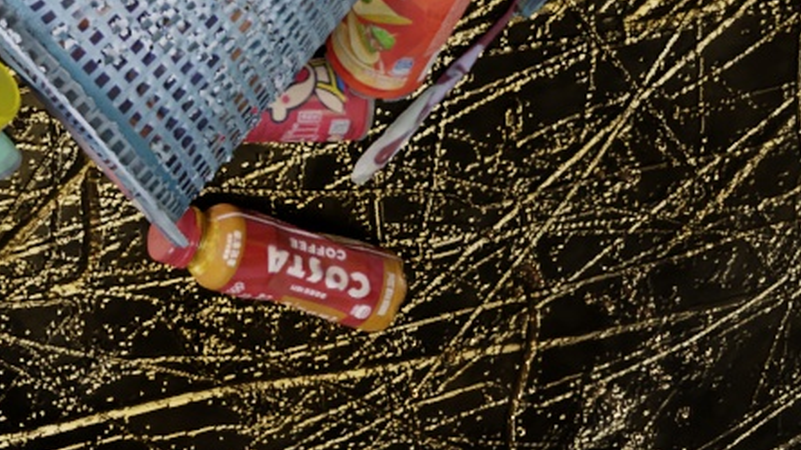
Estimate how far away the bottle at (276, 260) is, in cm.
109.7
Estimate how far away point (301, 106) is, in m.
1.016
